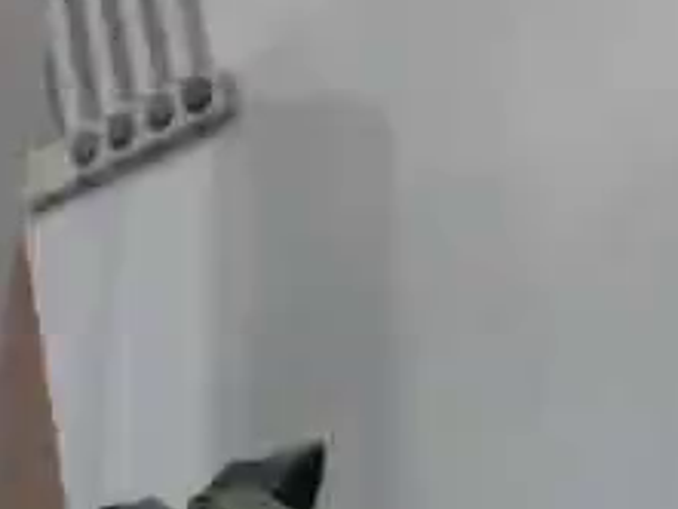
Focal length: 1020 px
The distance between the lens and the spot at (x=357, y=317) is 1.62 m.
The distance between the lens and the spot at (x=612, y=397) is 1.37 m.
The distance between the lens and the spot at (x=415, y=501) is 1.54 m.
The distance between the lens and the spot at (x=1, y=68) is 1.52 m.
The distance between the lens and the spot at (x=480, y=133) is 1.51 m.
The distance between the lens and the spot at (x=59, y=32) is 2.05 m.
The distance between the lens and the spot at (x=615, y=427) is 1.37 m.
